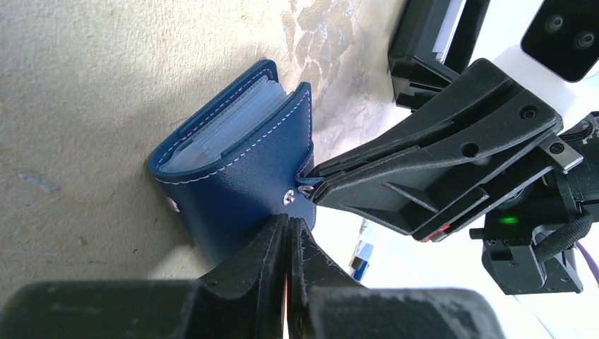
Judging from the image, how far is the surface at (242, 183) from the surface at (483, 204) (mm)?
146 mm
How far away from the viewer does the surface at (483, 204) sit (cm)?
17.8 cm
